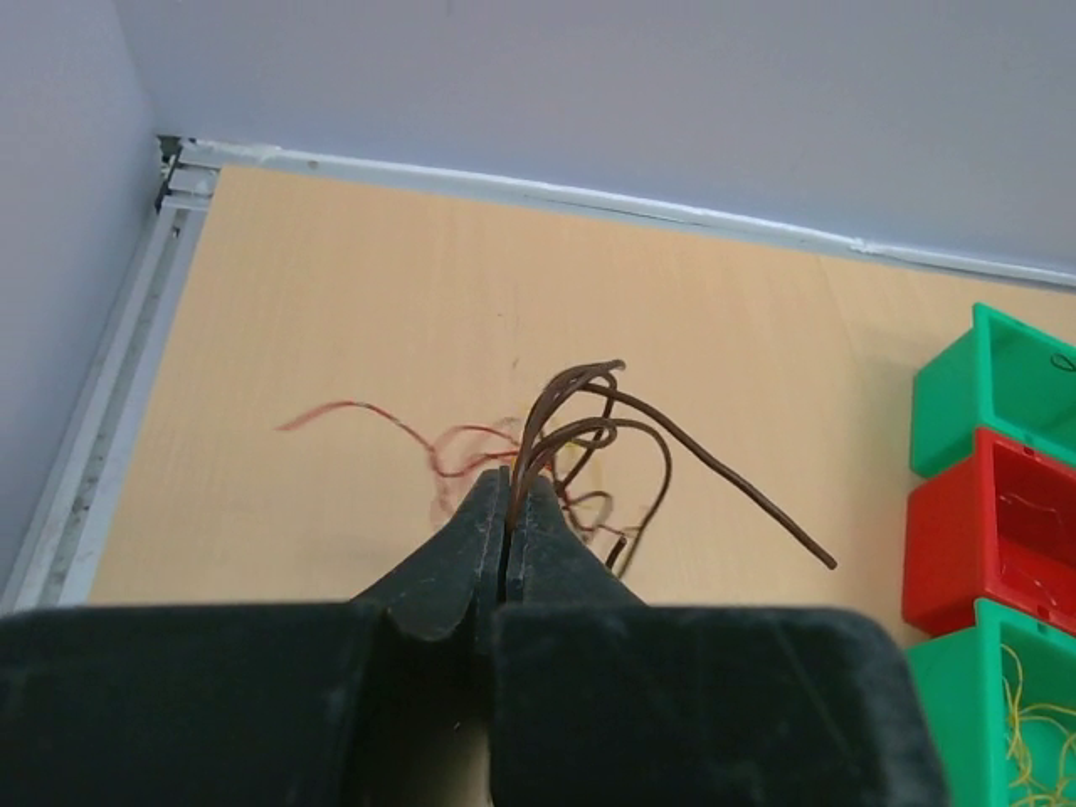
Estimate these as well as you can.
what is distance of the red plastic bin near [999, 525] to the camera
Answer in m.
0.457 m
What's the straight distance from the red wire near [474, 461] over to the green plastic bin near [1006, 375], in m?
0.419 m
